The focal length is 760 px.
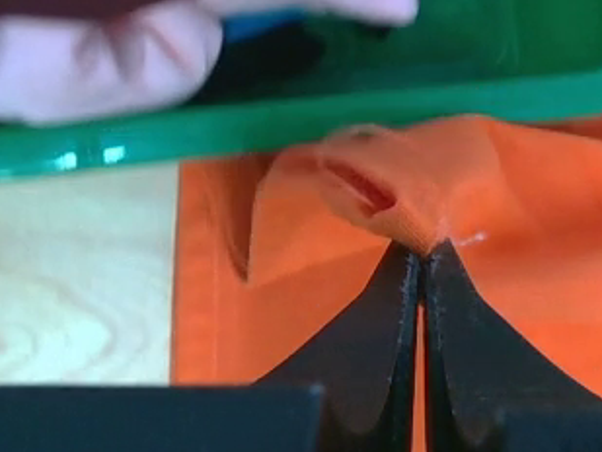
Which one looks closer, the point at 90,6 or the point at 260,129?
the point at 90,6

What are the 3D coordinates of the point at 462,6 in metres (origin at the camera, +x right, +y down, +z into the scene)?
(0.053, -0.073, 0.244)

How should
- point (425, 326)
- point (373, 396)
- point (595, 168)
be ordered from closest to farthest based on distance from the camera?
1. point (373, 396)
2. point (425, 326)
3. point (595, 168)

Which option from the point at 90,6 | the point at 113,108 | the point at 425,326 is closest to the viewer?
the point at 425,326

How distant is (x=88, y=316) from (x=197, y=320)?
0.105 ft

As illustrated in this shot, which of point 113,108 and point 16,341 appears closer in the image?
point 113,108

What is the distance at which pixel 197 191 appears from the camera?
0.797 ft

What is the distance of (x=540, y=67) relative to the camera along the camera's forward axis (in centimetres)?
23.0

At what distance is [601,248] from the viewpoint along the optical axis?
0.801 feet

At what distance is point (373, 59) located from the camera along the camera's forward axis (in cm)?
24.2

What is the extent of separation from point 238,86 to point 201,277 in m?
0.063

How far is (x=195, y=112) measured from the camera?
0.596ft

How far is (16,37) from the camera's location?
0.497ft

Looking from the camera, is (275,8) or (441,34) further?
(441,34)

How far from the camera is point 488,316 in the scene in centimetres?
10.2

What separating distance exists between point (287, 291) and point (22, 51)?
11.5 centimetres

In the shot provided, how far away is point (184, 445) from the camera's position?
0.034 metres

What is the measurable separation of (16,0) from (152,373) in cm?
13.6

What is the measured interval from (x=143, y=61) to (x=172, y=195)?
75mm

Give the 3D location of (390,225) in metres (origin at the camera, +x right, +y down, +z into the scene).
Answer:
(0.017, 0.000, 0.140)

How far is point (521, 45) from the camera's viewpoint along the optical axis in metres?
0.240

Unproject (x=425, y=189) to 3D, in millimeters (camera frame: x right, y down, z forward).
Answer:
(24, -7, 145)

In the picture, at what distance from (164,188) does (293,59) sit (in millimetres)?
57
